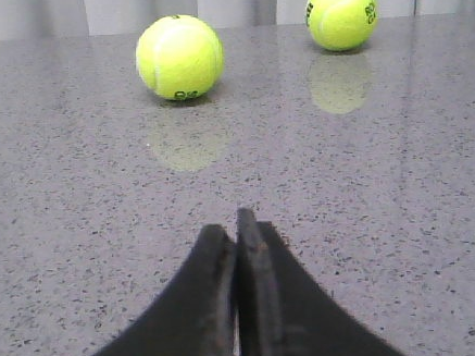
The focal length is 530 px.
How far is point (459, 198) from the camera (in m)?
0.28
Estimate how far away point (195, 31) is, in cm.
42.2
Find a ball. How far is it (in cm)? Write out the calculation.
Location: (179, 54)
Opposite edges: (136, 57), (223, 57)
Apparent size = 223 − 136 = 87 px
Real size ≈ 7.1 cm
Depth = focal length × real size ÷ apparent size = 530 × 7.1 ÷ 87 = 43.3 cm
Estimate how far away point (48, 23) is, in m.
0.69
